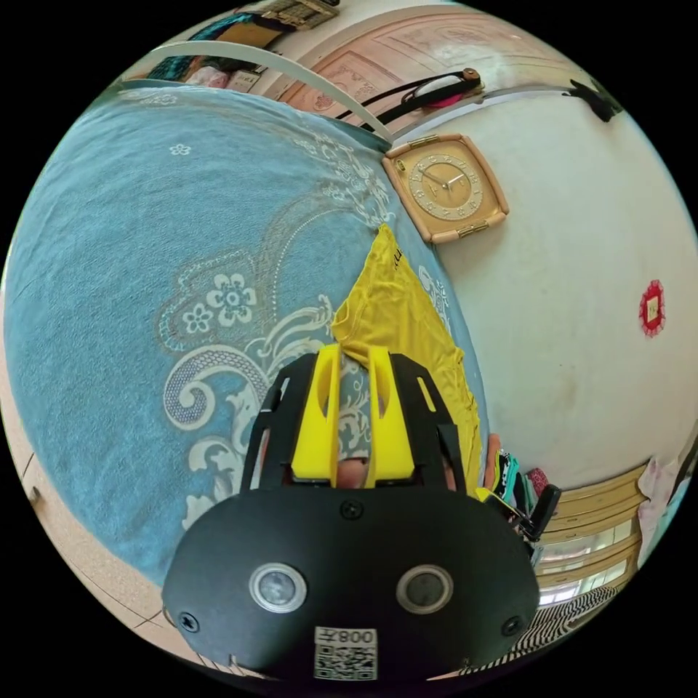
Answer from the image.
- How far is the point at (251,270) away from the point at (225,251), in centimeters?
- Close to 3.1 cm.
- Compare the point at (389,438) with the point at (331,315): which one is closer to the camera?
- The nearer one is the point at (389,438).
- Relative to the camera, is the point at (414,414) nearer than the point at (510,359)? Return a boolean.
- true
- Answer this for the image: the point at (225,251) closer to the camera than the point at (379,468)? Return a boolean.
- false
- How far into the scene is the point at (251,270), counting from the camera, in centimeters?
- The depth is 16.5 cm.
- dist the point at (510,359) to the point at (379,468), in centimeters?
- It's about 113.5 cm.
